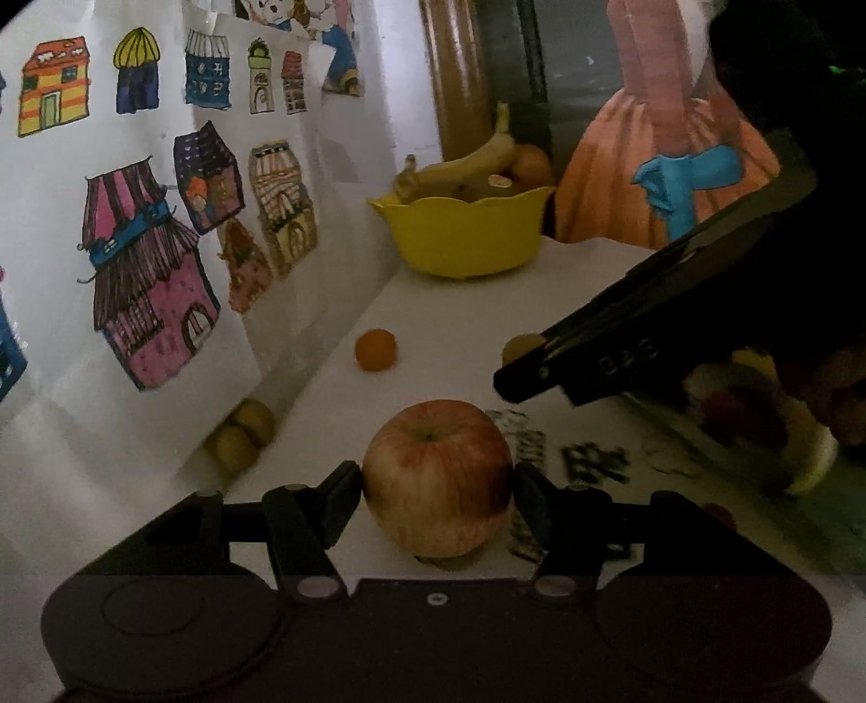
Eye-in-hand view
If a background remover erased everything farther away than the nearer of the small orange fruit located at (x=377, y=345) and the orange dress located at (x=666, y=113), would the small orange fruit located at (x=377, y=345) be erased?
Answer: no
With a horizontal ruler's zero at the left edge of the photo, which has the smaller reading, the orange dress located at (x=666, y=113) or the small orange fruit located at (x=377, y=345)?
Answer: the small orange fruit
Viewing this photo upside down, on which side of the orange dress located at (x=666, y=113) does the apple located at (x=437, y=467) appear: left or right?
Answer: right
